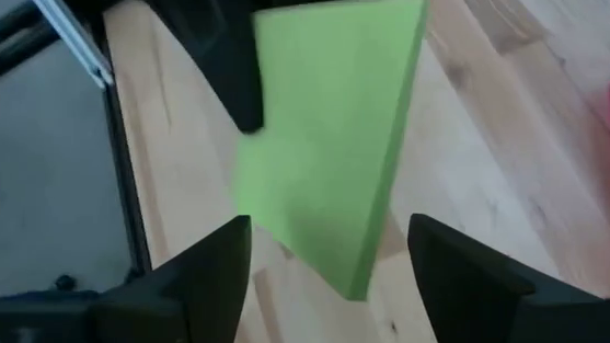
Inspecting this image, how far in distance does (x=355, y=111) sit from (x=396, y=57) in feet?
0.06

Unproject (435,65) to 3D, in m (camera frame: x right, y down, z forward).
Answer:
(0.115, -0.094, 0.316)

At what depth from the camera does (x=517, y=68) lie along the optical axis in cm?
29.4

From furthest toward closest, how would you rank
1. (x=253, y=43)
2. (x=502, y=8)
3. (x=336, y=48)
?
(x=502, y=8)
(x=253, y=43)
(x=336, y=48)

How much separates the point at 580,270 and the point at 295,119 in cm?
24.9

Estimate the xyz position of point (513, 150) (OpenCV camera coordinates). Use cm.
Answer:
(16.3, -1.6, 28.1)

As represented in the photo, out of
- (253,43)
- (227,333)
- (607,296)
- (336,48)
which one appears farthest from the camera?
(607,296)

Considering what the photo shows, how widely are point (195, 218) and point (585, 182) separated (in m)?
0.33

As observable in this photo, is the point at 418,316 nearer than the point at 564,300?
No

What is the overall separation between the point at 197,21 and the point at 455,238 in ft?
0.41

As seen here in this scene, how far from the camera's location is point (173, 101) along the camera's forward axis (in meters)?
0.40

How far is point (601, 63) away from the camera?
0.906 feet

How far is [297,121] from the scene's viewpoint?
11.9 cm

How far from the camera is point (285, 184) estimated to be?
12.6 cm

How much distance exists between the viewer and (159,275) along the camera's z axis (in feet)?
0.22

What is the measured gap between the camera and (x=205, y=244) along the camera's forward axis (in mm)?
82

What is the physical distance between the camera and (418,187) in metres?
0.30

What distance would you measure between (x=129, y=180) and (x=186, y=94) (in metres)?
0.12

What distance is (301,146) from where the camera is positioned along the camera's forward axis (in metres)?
0.12

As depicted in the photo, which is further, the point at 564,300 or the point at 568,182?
the point at 568,182

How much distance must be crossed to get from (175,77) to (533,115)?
0.36 metres

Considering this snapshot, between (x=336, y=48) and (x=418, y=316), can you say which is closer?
(x=336, y=48)

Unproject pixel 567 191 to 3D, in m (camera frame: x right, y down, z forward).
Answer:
(0.192, 0.014, 0.263)
